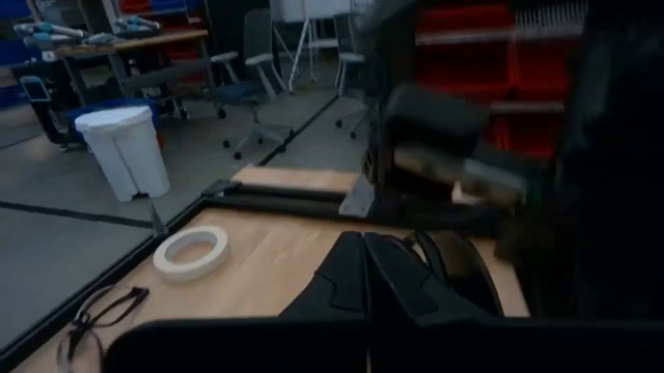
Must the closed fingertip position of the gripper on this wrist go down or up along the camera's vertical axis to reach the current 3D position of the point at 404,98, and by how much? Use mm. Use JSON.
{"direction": "up", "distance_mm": 50}

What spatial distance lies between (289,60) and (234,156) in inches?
97.01

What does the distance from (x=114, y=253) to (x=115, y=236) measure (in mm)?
187

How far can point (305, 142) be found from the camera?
3056mm

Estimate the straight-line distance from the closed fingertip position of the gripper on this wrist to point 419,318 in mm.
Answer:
51

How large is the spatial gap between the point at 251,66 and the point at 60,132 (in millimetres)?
2297

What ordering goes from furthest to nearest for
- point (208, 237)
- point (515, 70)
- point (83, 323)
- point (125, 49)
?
point (125, 49)
point (515, 70)
point (208, 237)
point (83, 323)

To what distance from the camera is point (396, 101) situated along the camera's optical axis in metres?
0.113

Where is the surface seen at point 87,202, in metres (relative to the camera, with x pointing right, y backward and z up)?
(-1.814, -2.446, -0.096)

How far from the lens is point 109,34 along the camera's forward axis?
3039mm

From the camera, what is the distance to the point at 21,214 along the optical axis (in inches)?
93.14

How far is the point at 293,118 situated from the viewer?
360.2cm

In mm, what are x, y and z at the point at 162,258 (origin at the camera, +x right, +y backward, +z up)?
(-260, -505, -105)

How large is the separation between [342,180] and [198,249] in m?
0.308

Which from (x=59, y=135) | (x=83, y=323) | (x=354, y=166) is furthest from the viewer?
(x=59, y=135)

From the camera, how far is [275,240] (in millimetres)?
551

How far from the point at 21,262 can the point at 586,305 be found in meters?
2.590

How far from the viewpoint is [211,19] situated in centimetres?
369.4

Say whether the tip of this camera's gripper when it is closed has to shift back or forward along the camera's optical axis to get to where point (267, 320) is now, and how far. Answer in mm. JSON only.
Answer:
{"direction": "back", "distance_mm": 74}

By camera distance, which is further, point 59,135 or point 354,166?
point 59,135

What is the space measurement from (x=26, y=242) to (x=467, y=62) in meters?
2.745

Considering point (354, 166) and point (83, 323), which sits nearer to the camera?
point (83, 323)

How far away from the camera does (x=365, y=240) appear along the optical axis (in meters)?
0.097

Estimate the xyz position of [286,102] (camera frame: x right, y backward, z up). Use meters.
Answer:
(-0.596, -4.237, 1.105)

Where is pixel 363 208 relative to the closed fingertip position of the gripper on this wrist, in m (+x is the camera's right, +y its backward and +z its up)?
(0.040, -0.456, -0.013)

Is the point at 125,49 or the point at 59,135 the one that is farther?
the point at 59,135

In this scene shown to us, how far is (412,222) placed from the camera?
1.748ft
